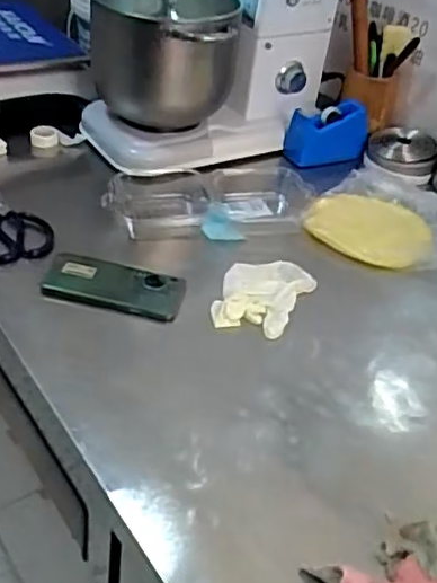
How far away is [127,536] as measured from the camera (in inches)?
24.30

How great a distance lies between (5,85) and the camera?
1024 millimetres

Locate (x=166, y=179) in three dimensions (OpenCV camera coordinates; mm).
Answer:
(-79, -168, 1022)

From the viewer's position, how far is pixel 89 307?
0.82 m

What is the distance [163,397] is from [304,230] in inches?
14.59

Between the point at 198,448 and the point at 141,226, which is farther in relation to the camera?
the point at 141,226

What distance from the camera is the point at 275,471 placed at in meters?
0.66

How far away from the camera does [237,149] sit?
1.13m

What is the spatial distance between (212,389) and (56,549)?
0.77 m

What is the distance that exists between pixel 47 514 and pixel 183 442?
81.2cm

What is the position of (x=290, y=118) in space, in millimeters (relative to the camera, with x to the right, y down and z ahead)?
(120, -288, 1133)

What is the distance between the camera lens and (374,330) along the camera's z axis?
0.83 metres

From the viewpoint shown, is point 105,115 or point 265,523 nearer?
point 265,523

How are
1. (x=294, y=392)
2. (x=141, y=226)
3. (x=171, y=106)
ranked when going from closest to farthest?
(x=294, y=392) → (x=141, y=226) → (x=171, y=106)

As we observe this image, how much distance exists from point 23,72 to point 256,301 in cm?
54.1

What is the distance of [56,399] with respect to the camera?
0.70 m

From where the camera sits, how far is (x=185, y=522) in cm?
61.5

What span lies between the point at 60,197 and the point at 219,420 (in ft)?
1.58

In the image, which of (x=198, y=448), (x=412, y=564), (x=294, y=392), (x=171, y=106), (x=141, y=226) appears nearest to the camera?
(x=412, y=564)

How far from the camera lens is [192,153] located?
42.77 inches

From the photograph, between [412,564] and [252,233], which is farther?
[252,233]

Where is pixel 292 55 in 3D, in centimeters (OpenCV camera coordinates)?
(12.3, -39.1, 111.9)

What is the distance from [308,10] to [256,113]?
18.1 cm
